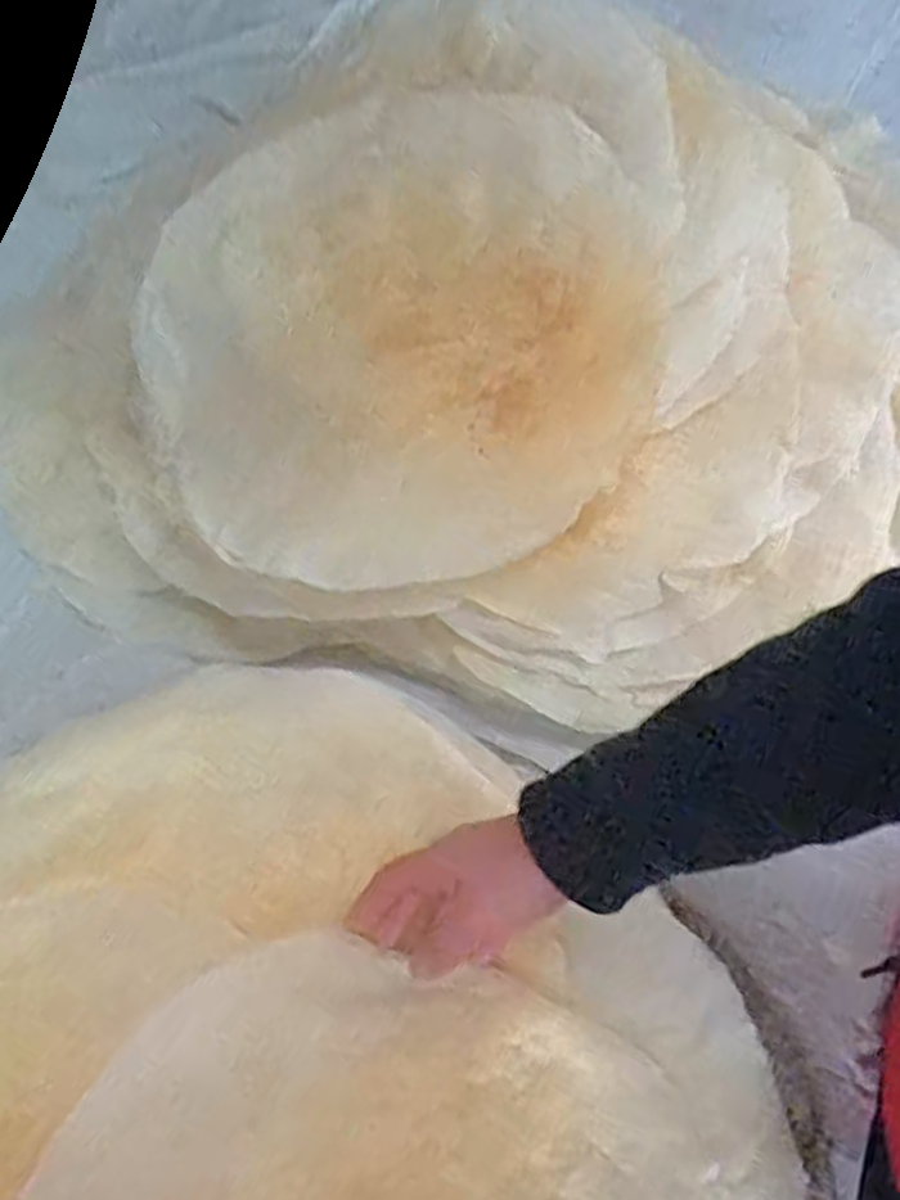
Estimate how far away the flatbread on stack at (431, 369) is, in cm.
59.5
